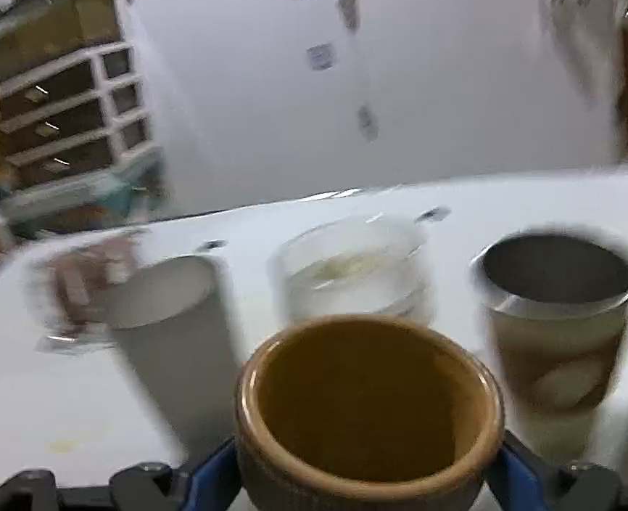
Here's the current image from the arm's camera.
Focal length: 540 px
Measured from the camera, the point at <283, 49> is 1.21 meters away.
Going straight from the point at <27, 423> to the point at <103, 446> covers 0.10 meters.
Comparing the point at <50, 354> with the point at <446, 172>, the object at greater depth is the point at <446, 172>.
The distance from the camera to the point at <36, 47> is 1.13 meters.
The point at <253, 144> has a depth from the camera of 1.34 meters.
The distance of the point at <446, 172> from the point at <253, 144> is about 0.48 meters.
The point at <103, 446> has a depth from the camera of 0.35 meters.
